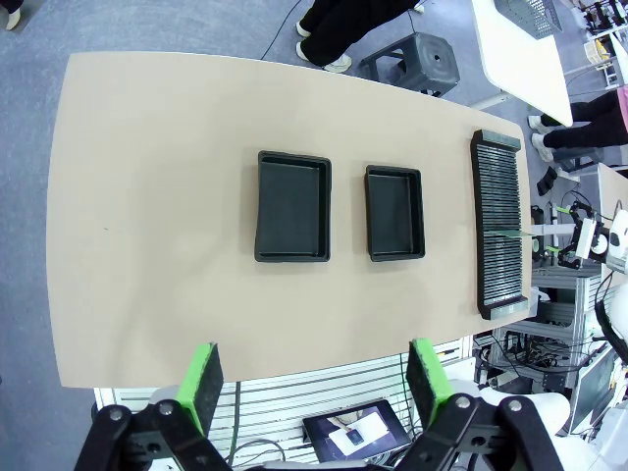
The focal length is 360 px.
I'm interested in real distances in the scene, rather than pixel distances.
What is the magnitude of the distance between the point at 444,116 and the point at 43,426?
193.9cm

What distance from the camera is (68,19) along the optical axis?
3.634 ft

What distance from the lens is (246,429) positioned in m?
0.74

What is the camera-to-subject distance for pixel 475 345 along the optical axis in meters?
1.92

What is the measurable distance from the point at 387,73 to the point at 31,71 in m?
1.79

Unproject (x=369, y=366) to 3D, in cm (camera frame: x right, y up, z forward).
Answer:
(14.1, -32.5, 86.3)

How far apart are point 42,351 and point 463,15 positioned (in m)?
3.30

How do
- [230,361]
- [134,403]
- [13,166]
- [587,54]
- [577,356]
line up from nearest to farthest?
1. [230,361]
2. [134,403]
3. [13,166]
4. [577,356]
5. [587,54]

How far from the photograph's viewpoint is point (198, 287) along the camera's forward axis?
57.3cm

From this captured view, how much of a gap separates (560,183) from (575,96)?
4.129 ft

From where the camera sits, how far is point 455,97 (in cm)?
202.2

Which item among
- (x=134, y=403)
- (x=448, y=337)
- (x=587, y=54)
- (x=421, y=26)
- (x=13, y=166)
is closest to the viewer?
(x=134, y=403)

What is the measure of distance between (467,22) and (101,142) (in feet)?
8.80

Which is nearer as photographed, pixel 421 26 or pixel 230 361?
pixel 230 361

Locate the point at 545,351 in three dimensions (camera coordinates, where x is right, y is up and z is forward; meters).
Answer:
(1.379, -0.668, 1.727)

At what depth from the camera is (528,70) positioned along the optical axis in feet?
3.29

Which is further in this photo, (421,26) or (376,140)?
(421,26)

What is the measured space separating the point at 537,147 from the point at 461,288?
2.31 m

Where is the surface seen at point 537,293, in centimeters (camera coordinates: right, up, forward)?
(130.4, -31.5, 177.2)

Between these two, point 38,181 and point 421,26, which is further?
point 421,26

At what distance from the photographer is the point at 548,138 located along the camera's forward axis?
2.26 metres

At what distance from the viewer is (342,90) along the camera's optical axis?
0.69 meters

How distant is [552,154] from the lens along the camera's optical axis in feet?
8.09
